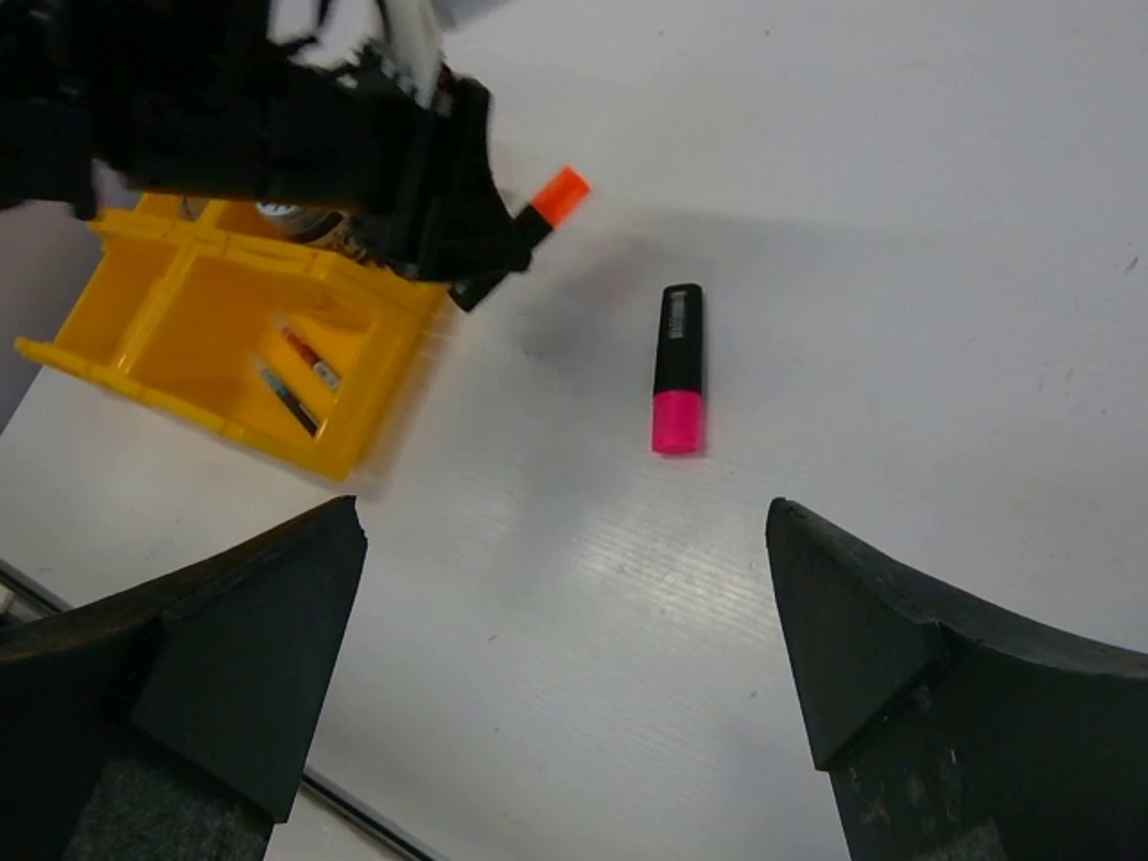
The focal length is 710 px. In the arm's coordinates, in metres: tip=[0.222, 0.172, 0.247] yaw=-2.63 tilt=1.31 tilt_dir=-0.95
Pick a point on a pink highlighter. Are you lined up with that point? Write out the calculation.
Pink highlighter: at (678, 408)
Going straight down, the gripper lands at: (758, 644)
Gap right in the image ≈ -0.028 m
Gap up in the image ≈ 0.124 m
Image right, in the arm's axes = (cos(yaw), sin(yaw)) = (cos(-2.63), sin(-2.63)) = (-0.872, -0.490)
Image up, in the arm's axes = (-sin(yaw), cos(yaw)) = (0.490, -0.872)
Move = gap right · image right + gap up · image up = -0.028 · (-0.872, -0.490) + 0.124 · (0.490, -0.872) = (0.085, -0.094) m
Target = tip + move = (0.222, 0.172) + (0.085, -0.094) = (0.307, 0.078) m
Length of the move = √(0.085² + (-0.094)²) = 0.127 m
Lined up (within 0.02 m)? 0.127 ≥ 0.02, so no
